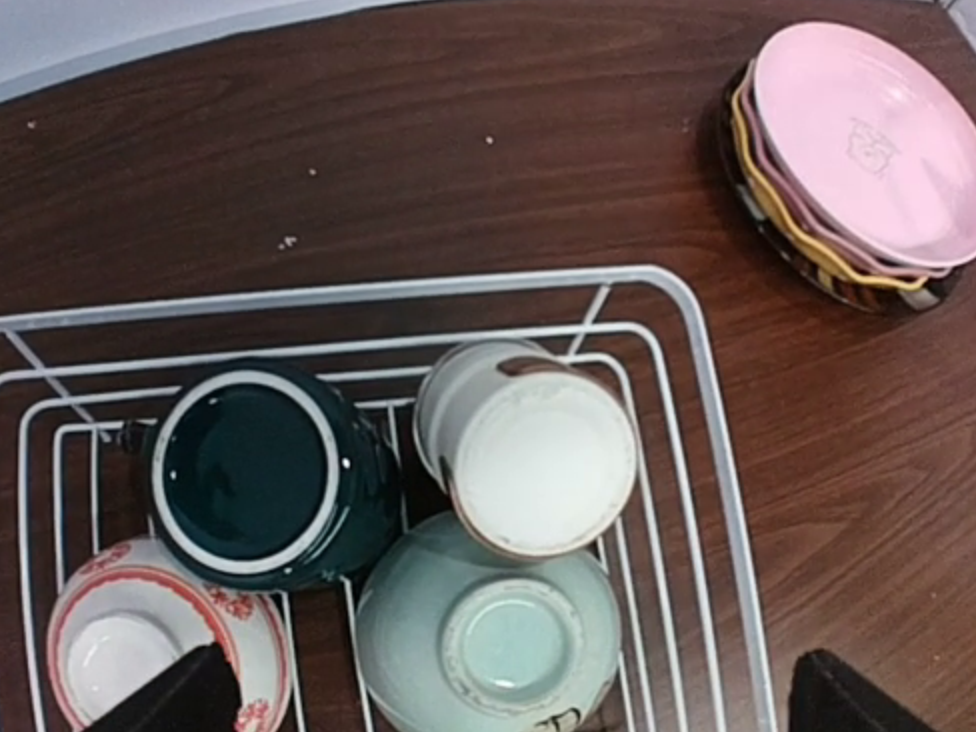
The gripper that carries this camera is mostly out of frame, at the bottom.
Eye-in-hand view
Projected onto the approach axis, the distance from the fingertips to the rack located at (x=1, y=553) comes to 139 mm.
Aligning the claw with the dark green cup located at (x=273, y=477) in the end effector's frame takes 79 mm to the left and 39 mm down.
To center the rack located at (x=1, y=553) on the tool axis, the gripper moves 267 mm to the left and 124 mm down.
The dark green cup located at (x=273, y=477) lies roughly 142 mm from the fingertips.
